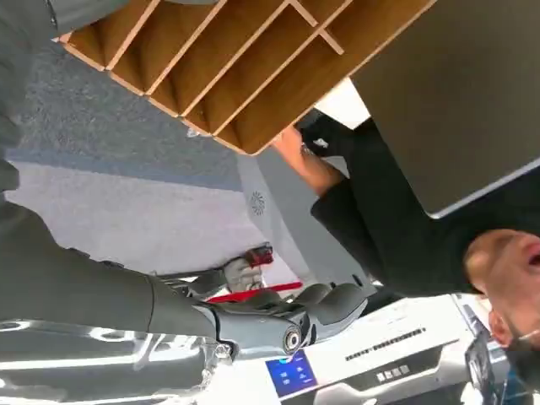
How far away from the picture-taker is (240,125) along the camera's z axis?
0.914 feet

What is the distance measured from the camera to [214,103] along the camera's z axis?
0.856 ft

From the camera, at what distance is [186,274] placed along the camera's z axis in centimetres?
337.1

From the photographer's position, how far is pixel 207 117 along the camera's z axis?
26.4 cm

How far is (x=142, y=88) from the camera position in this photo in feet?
0.754

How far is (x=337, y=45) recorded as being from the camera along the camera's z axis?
0.710 ft

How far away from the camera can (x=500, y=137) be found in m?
0.202

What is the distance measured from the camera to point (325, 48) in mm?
236

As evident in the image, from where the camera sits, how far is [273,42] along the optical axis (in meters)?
0.230
